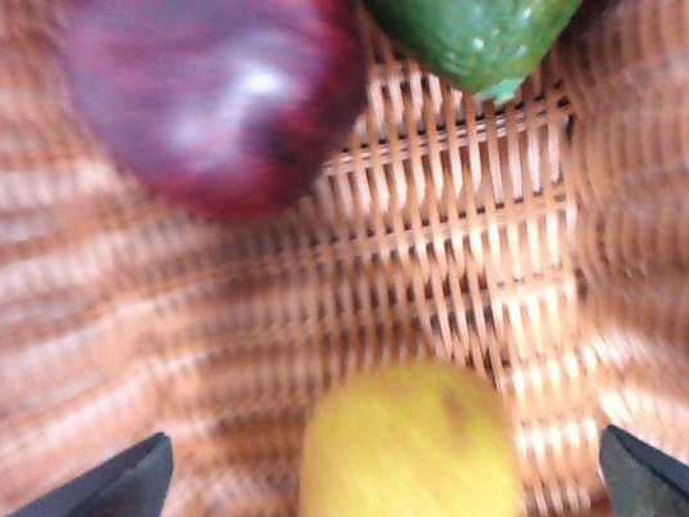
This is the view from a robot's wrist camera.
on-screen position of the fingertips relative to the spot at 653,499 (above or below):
above
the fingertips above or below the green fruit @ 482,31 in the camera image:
below
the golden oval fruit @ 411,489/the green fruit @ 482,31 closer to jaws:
golden oval fruit
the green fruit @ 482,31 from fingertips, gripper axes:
right: 1.7 cm / up: 8.1 cm / forward: 1.8 cm
